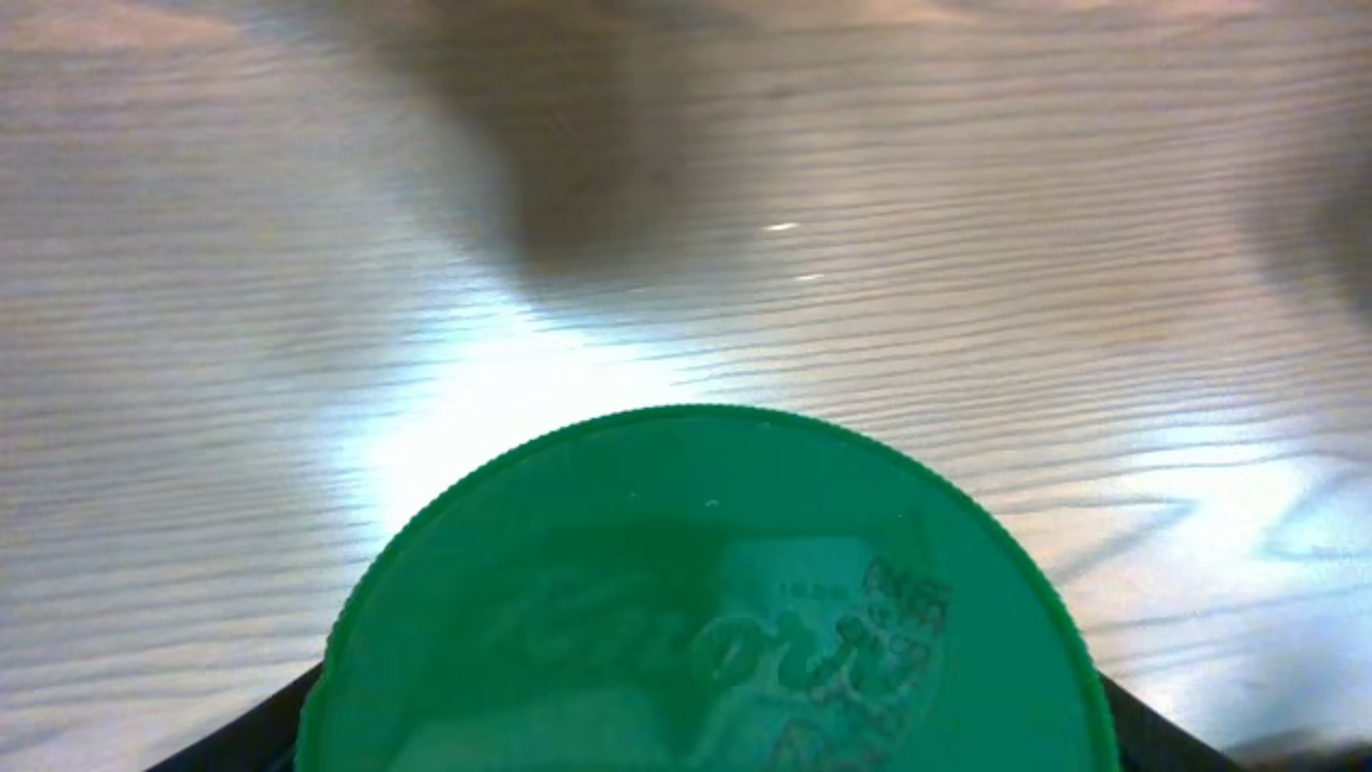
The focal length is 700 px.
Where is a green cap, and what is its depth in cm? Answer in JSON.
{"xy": [702, 590], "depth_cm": 6.1}
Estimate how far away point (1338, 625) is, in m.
0.348
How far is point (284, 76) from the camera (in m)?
0.160
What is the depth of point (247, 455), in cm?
19.1
